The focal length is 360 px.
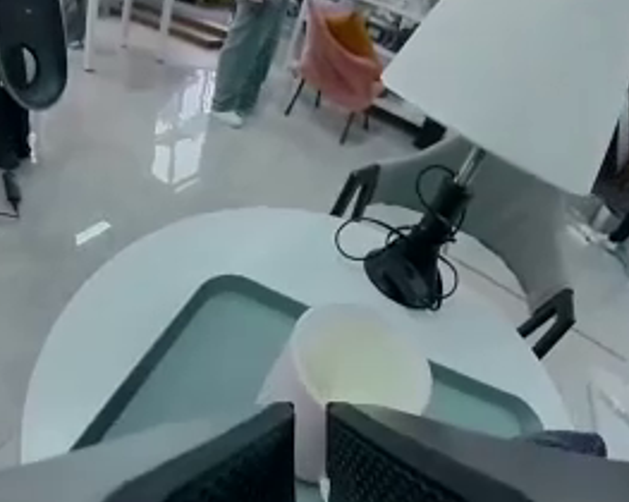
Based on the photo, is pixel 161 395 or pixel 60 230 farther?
pixel 60 230

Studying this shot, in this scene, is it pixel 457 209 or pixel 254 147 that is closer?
pixel 457 209

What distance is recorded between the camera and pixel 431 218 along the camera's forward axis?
1.195ft

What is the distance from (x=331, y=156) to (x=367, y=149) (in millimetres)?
435

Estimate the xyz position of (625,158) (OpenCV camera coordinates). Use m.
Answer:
(4.133, -1.166, 3.865)

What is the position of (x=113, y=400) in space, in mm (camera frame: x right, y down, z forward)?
(-126, 96, 203)

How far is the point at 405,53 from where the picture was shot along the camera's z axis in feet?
0.867

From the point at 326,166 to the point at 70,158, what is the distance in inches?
55.85

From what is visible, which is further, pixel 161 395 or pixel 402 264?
pixel 402 264

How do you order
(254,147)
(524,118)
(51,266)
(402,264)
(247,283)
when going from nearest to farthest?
(524,118) < (247,283) < (402,264) < (51,266) < (254,147)

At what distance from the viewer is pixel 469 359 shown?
1.159ft

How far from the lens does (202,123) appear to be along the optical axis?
6.782 feet

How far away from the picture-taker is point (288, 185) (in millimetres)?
1869

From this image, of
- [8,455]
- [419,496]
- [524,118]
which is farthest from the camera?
[8,455]

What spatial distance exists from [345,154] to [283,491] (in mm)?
2455

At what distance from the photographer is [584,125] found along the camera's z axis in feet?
0.696

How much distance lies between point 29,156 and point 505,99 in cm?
179.9

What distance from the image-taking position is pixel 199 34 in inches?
127.20

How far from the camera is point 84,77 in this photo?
2.046 metres

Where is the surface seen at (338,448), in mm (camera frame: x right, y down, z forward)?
(8, 61, 105)

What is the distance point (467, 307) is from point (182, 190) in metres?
1.384

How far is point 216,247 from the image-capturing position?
1.167 feet

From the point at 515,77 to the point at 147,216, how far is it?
1.367 m
